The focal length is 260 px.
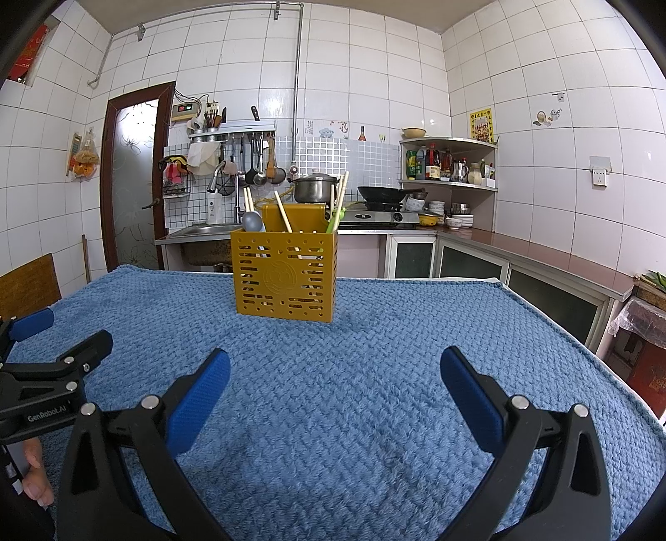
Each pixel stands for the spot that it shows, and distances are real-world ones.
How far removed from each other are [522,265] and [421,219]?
77.8cm

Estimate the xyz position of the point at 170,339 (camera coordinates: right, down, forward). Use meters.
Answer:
(-0.224, 0.091, 0.294)

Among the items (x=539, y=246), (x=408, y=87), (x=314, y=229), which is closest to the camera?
(x=314, y=229)

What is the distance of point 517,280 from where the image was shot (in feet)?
2.873

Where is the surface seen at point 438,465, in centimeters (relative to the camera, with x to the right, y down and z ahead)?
(8.0, 14.7, 14.3)

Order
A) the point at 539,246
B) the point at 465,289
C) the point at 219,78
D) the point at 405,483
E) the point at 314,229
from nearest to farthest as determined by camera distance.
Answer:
the point at 405,483, the point at 314,229, the point at 465,289, the point at 539,246, the point at 219,78

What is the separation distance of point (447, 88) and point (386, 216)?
160.2cm

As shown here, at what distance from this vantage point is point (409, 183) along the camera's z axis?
73.30 inches

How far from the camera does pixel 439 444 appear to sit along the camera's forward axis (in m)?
0.165

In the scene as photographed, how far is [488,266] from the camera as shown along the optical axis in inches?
40.72

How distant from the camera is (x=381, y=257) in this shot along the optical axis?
140.6 centimetres

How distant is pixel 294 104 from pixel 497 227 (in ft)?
5.523

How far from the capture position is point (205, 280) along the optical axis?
52.5 cm

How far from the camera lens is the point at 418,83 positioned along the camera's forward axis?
5.440 ft

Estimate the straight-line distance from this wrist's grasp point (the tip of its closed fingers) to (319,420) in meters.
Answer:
0.114

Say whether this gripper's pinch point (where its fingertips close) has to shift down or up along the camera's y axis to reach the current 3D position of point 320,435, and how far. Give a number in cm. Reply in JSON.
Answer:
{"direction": "down", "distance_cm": 9.7}

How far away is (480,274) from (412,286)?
0.785 m

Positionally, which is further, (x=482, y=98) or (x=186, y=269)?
(x=482, y=98)

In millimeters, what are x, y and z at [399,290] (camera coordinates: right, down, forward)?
(131, 34, 496)

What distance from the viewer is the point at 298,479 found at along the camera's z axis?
0.138 m

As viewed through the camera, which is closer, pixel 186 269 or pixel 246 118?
pixel 186 269

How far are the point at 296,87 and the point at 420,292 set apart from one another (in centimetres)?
171.9

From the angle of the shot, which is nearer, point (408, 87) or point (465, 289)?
point (465, 289)

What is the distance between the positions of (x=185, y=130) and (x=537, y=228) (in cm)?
241.0

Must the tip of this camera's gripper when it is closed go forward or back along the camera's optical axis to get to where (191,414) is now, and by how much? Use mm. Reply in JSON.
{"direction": "back", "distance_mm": 64}

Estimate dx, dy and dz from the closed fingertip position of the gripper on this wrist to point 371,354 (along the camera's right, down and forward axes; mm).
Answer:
(44, 61, 167)

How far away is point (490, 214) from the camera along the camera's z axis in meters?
1.576
